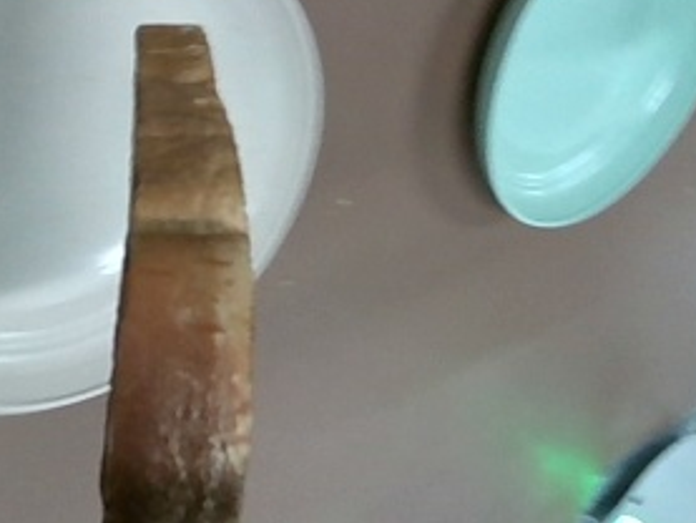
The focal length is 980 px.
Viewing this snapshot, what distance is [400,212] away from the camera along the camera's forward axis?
525mm

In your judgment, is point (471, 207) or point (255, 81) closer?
point (255, 81)

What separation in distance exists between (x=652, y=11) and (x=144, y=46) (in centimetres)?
45.6

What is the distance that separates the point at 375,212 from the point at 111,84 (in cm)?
19.2

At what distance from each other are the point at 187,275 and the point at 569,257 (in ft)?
1.863

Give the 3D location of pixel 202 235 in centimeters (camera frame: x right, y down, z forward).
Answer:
(-2.1, -0.4, 13.9)

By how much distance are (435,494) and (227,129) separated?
0.596 meters

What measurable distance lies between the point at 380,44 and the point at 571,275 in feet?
0.975

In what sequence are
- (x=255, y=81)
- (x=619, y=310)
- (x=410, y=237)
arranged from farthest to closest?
(x=619, y=310), (x=410, y=237), (x=255, y=81)

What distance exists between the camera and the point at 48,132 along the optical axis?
0.344 metres

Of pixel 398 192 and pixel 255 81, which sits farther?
pixel 398 192

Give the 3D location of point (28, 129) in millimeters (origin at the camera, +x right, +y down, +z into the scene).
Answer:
(-115, -47, 337)

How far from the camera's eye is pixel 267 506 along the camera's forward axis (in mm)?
584

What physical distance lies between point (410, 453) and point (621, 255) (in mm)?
212

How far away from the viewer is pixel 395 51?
459mm

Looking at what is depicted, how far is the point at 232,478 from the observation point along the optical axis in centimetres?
12.8

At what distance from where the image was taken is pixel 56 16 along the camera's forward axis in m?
0.324

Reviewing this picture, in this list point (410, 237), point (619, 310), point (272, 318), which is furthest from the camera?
point (619, 310)

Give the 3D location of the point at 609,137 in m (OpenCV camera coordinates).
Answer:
(0.157, -0.076, 0.607)

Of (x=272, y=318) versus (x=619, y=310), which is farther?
(x=619, y=310)

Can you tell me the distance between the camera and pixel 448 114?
509mm

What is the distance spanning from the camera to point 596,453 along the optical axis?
0.893 metres

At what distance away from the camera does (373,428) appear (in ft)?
2.034
